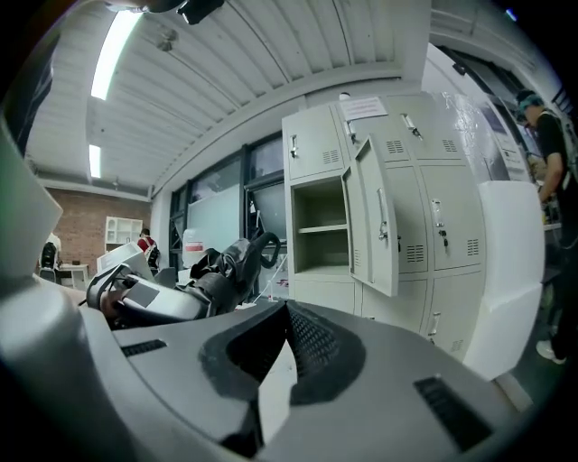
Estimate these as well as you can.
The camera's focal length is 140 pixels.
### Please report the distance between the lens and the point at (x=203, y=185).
232.8 cm.

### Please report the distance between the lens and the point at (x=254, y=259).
18.8 cm.

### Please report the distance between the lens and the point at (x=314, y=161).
59.2 cm.

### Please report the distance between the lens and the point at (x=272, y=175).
151.6 cm.

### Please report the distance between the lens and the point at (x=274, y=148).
169.3 cm.

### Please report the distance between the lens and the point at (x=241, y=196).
166.9 cm.

